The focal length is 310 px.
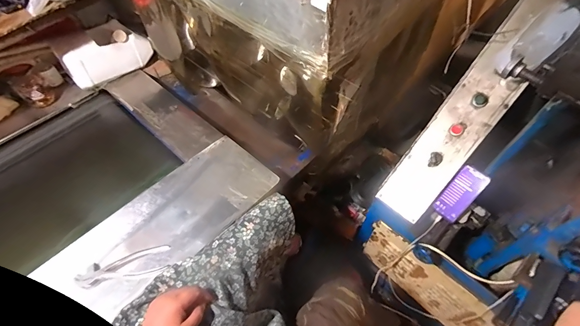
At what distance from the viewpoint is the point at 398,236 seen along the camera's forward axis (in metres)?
0.922

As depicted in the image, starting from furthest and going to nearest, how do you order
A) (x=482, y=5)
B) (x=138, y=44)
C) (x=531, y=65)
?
(x=482, y=5), (x=138, y=44), (x=531, y=65)

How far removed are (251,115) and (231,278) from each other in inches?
22.13

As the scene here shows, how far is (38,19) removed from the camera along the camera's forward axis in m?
0.760

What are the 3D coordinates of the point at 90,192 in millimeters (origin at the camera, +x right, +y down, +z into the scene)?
(-559, 82, 866)

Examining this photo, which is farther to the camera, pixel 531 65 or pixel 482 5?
pixel 482 5

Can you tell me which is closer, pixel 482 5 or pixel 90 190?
pixel 90 190

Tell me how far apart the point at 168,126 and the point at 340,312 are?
685 mm

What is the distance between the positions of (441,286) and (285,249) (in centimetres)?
51.8

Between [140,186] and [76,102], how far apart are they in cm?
43.6

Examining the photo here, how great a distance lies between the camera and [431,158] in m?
0.830

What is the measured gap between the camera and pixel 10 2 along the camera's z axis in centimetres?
76.3

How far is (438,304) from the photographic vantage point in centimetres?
99.0

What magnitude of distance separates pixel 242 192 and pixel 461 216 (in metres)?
0.607

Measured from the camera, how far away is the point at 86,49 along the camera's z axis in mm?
931

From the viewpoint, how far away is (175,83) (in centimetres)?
111.9

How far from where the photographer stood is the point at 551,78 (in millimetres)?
550

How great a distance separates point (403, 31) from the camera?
2.459 feet

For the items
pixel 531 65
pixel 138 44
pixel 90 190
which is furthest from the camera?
pixel 138 44

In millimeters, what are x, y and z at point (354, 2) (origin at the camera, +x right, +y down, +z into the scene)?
(110, -273, 525)

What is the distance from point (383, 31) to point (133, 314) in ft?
2.500

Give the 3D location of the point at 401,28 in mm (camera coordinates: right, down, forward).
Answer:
(263, -319, 729)

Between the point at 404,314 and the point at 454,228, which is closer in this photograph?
the point at 454,228
